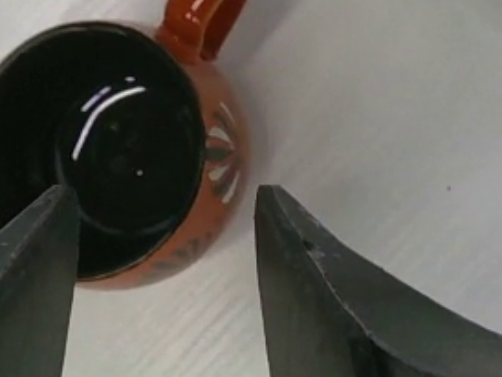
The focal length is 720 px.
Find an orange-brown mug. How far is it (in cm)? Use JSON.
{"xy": [123, 114], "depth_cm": 24.2}
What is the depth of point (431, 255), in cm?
22.5
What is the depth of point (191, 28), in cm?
19.9
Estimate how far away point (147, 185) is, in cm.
23.9
